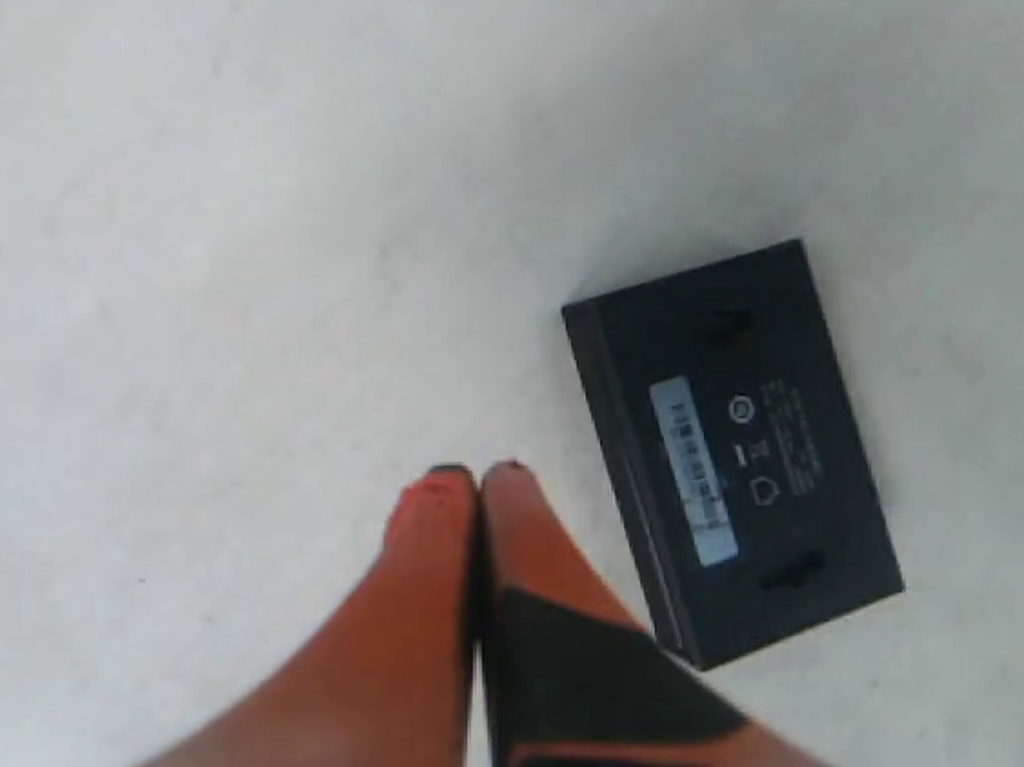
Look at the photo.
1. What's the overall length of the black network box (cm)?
8.0 centimeters.
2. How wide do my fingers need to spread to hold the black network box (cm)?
5.5 centimeters.
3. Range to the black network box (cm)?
19.4 centimeters.
